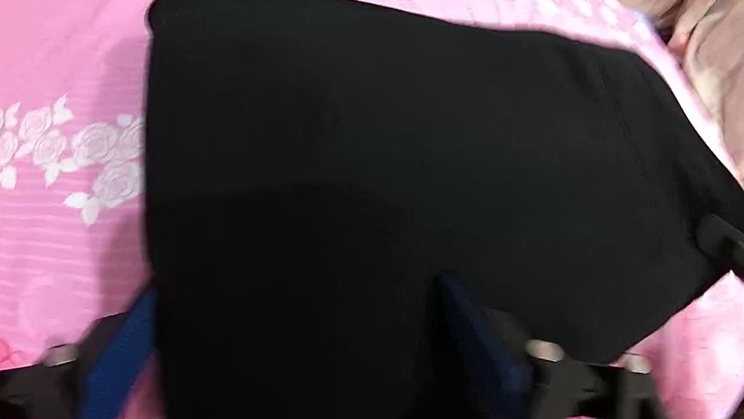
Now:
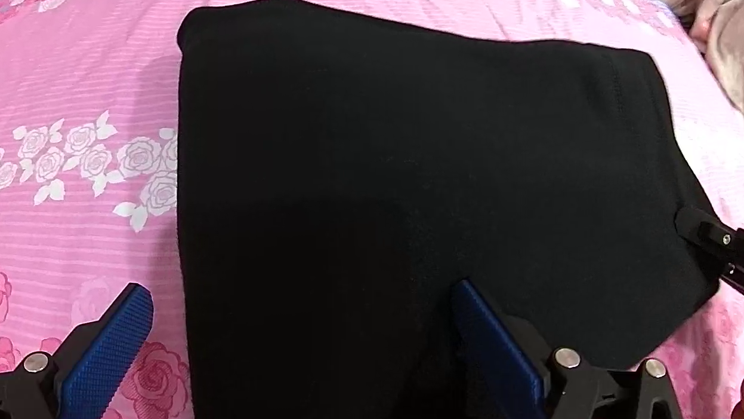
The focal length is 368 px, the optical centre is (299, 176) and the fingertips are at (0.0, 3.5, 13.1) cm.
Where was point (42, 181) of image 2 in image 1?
out of view
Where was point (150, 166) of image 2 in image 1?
[106, 154]
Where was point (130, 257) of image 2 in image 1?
[80, 252]
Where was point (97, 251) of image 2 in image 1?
[46, 245]
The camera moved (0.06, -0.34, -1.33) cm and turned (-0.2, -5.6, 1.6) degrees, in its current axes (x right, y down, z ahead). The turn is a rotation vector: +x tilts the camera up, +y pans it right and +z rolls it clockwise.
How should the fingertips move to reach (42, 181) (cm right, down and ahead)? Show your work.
In image 1: out of view, so can't triangulate
Depth ≈ 17.4 cm
Right of the camera ≈ -14.8 cm
Down from the camera ≈ 0.3 cm
Offset = (right, down, depth) − fingertips = (-14.8, 0.3, 17.4) − (0.0, 3.5, 13.1) = (-14.8, -3.2, 4.3) cm
Between the fingers? no
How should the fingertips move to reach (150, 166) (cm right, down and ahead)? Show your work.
In image 1: (106, 154)
Lens distortion: too large to triangulate
Depth ≈ 18.0 cm
Right of the camera ≈ -7.7 cm
Down from the camera ≈ -0.5 cm
Offset = (right, down, depth) − fingertips = (-7.7, -0.5, 18.0) − (0.0, 3.5, 13.1) = (-7.7, -4.0, 4.9) cm
Between the fingers? no
